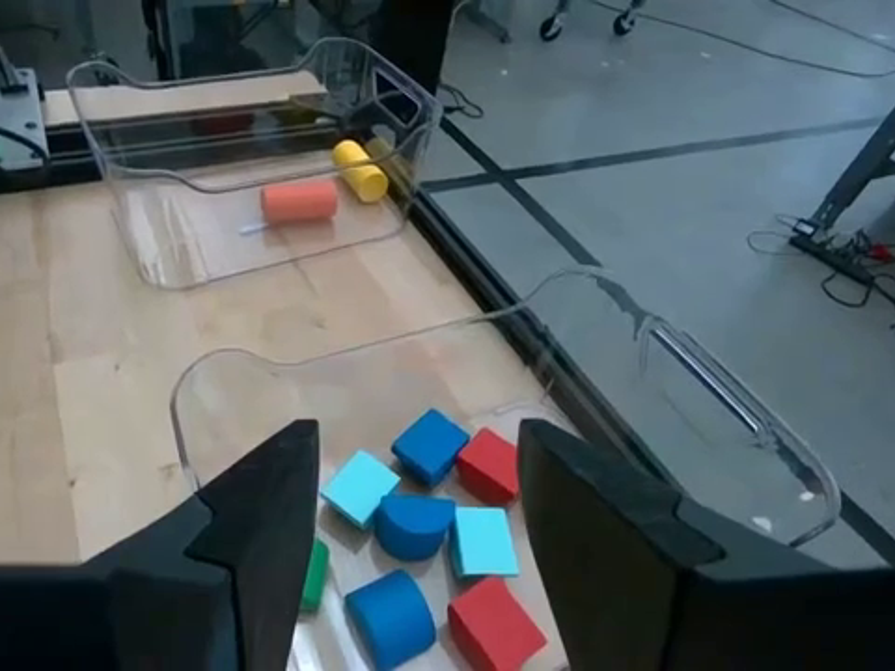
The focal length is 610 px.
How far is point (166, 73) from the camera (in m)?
2.197
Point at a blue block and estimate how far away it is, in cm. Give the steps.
Position in the image: (385, 604)
Edge pixels: (360, 636), (425, 603)
Span in pixels = √((425 − 360)² + (636 − 603)²) = 73 px
True span ≈ 3.3 cm
Distance = focal length × true span / span in pixels = 610 × 3.3 / 73 = 27.6 cm
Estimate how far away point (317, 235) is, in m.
0.508
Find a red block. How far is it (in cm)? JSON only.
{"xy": [496, 634], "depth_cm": 27.5}
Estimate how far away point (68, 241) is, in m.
0.474
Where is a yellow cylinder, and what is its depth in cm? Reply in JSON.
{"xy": [371, 192], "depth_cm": 53.9}
